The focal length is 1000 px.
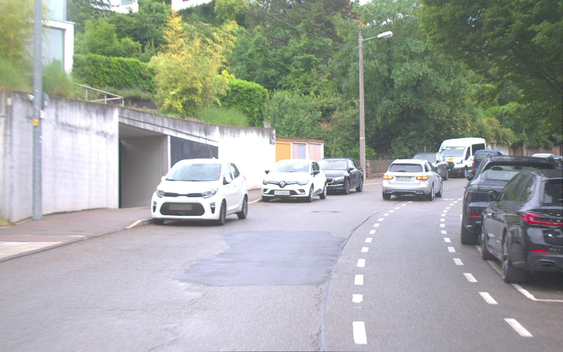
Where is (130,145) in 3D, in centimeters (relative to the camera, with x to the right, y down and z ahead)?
(-509, -91, 3423)

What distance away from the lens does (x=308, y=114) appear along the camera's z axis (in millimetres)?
67939

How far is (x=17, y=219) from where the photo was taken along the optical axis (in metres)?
21.5

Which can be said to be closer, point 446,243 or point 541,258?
point 541,258

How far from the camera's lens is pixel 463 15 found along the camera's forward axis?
816 inches

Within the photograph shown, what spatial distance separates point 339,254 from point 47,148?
8.51 m

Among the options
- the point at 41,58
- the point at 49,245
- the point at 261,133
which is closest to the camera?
the point at 49,245

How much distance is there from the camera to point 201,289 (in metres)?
12.0

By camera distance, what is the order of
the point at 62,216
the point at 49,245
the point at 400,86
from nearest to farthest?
the point at 49,245, the point at 62,216, the point at 400,86

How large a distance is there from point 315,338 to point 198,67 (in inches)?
1357

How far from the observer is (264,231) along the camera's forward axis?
69.2 feet

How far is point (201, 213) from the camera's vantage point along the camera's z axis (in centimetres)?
2217

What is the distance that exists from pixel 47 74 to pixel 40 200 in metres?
2.79

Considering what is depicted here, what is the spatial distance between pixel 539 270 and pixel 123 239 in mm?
9311

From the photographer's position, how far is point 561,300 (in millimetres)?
11768

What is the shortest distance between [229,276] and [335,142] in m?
57.5

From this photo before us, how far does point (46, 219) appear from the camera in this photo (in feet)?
71.8

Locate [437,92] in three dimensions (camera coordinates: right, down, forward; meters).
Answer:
(10.65, -5.36, 67.62)

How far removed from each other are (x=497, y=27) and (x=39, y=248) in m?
9.87

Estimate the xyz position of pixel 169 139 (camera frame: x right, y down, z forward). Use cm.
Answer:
(-363, -109, 3321)

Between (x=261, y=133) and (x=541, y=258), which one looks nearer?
(x=541, y=258)

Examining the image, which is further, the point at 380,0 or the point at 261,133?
the point at 380,0

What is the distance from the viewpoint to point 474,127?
238 feet
